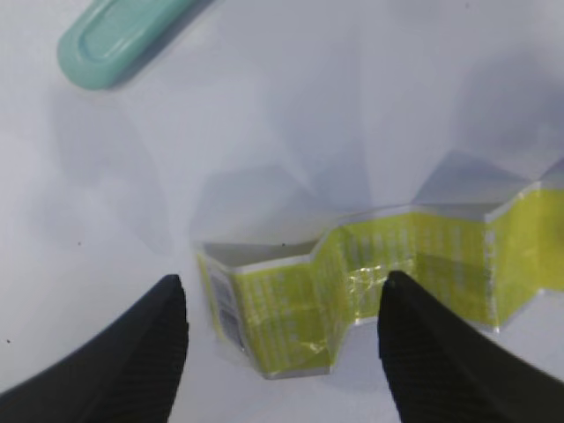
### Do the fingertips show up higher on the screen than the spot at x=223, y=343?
Yes

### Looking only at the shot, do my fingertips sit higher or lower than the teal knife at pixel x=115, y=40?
Lower

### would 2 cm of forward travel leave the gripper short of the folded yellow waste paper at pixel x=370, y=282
No

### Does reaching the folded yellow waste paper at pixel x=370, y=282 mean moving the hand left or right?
right

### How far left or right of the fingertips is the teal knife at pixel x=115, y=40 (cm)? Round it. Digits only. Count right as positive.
-4

